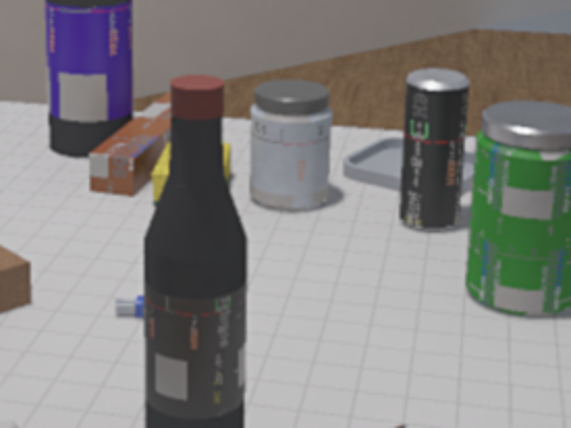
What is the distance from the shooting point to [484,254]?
0.959 m

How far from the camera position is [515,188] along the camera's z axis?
92.5 centimetres

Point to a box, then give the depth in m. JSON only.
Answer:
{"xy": [131, 152], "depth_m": 1.165}

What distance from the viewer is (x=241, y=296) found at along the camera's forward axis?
28.46 inches

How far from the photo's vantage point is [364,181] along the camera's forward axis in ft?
3.994

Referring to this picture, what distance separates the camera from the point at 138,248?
1056mm

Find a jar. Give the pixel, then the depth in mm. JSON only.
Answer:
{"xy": [289, 144], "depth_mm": 1115}
